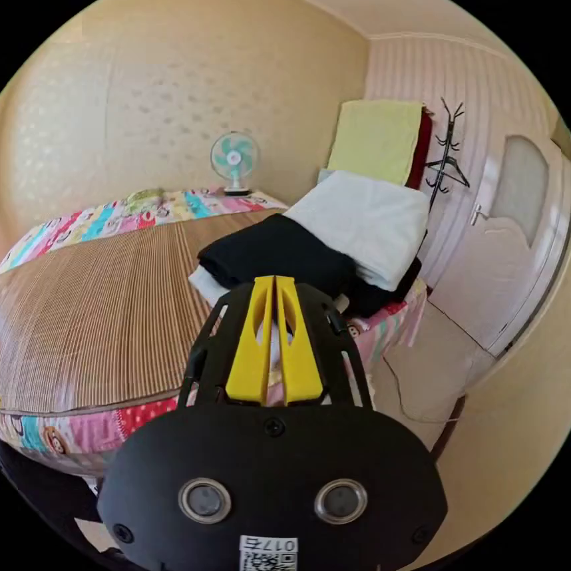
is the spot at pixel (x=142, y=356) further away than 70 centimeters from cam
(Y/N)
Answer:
N.
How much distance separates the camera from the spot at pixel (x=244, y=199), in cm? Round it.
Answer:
The camera is 125 centimeters from the spot at pixel (x=244, y=199).
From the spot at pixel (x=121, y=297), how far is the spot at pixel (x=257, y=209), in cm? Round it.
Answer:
93 centimeters
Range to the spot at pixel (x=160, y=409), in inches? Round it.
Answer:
About 10 inches.
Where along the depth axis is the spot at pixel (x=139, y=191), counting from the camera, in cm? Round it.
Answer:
Around 99 centimeters.
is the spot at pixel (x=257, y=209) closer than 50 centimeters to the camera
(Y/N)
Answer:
N.
